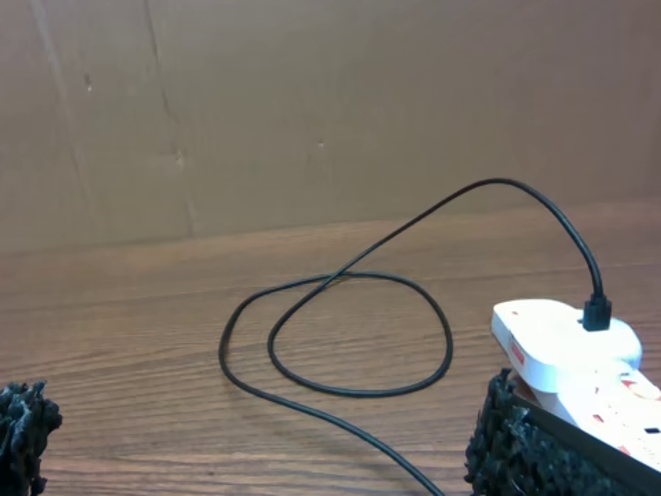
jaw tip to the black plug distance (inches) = 10.8
